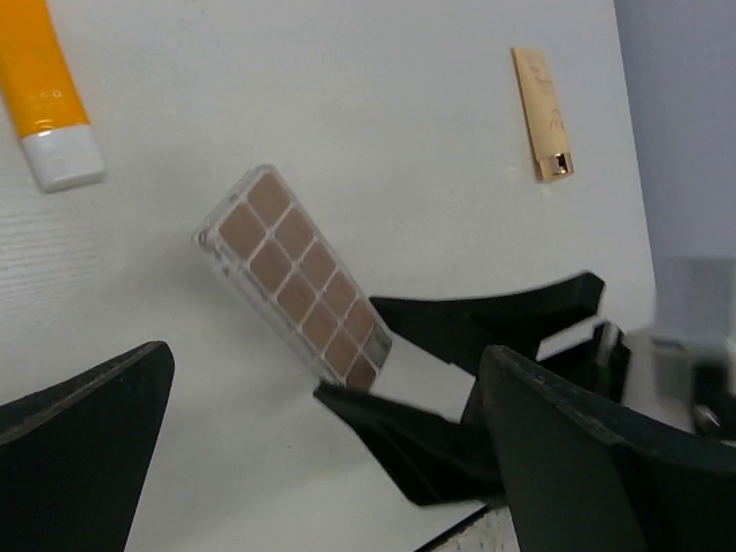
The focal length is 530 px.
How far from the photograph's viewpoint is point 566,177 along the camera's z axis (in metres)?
0.608

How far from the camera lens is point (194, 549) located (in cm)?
30.7

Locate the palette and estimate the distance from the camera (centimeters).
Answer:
(294, 278), 21.0 centimeters

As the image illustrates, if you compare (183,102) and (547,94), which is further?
(547,94)

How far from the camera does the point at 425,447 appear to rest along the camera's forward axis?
0.714ft

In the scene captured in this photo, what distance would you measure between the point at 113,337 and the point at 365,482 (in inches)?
8.43

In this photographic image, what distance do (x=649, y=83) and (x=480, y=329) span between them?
2.236 ft

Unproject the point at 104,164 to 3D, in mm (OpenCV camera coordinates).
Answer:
(-144, -61, 281)

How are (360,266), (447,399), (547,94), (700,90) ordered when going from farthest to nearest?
(700,90)
(547,94)
(447,399)
(360,266)

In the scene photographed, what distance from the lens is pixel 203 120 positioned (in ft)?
1.100

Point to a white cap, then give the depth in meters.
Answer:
(63,159), 0.266 meters

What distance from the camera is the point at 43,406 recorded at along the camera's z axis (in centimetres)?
9.2

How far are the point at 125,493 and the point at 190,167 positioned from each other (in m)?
0.248

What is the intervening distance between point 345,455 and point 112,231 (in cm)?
22.3

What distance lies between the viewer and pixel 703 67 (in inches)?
27.98

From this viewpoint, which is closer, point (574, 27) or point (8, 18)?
point (8, 18)

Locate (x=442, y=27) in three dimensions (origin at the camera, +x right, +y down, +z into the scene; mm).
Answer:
(68, -229, 492)

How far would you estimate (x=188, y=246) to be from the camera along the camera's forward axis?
322 mm

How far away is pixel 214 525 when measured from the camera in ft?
1.037
